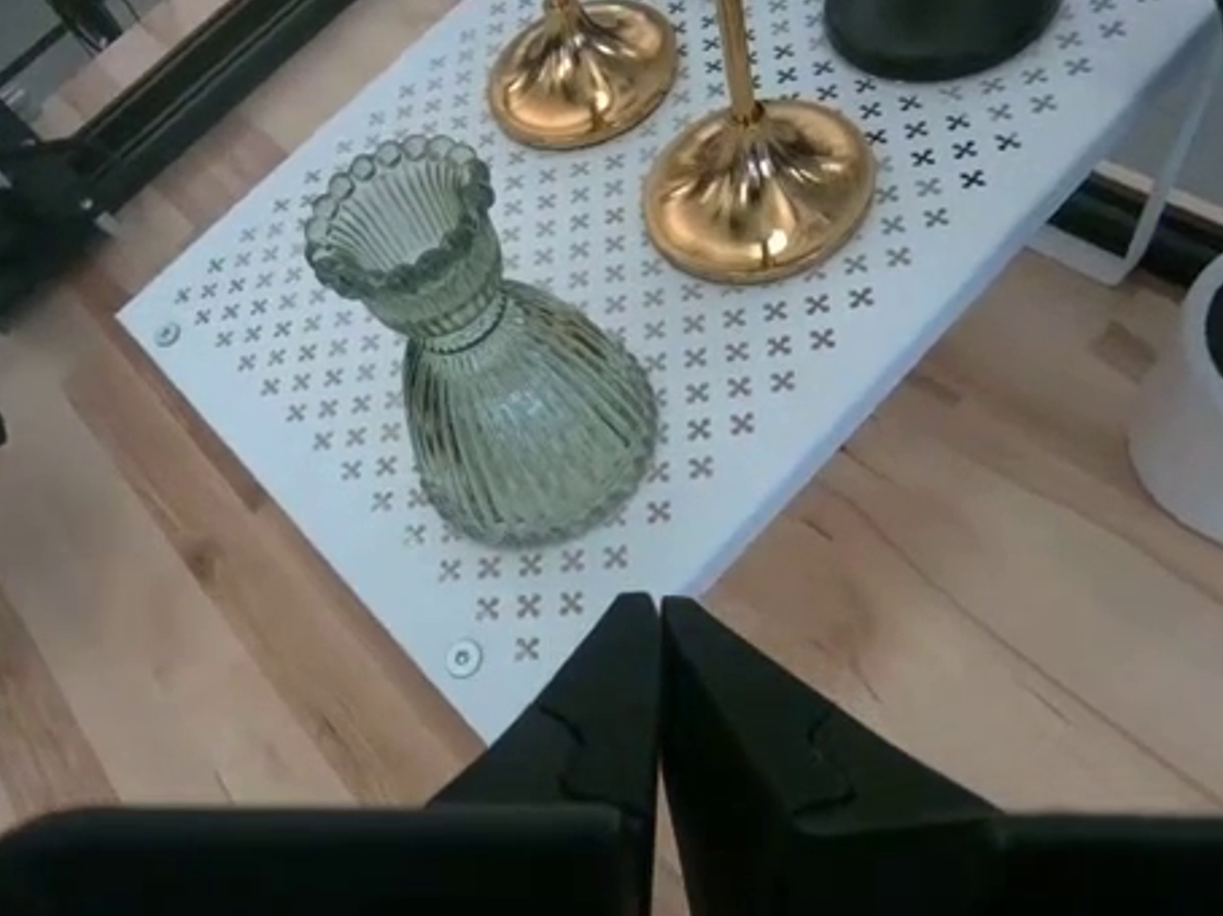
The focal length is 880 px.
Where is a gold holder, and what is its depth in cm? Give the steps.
Location: (763, 176)
Edges: (693, 125), (870, 192)
Apparent span = sqrt((870 - 693)^2 + (192 - 125)^2) = 189 px
Actual span: about 5.5 cm
Distance from the camera = focal length * actual span / apparent span = 880 * 5.5 / 189 = 25.6 cm
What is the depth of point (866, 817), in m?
0.056
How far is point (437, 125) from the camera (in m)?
0.312
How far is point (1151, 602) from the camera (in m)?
0.325
